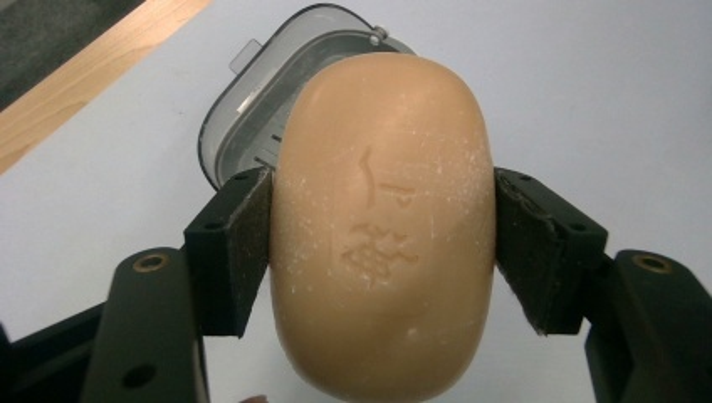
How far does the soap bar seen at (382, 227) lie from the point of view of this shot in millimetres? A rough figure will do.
75
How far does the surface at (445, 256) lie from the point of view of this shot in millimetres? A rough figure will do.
77
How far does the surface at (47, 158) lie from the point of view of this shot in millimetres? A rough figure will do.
239
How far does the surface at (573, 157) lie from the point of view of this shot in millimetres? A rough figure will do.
232
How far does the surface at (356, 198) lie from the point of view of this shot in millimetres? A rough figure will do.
76
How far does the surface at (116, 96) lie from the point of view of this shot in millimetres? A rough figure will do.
253
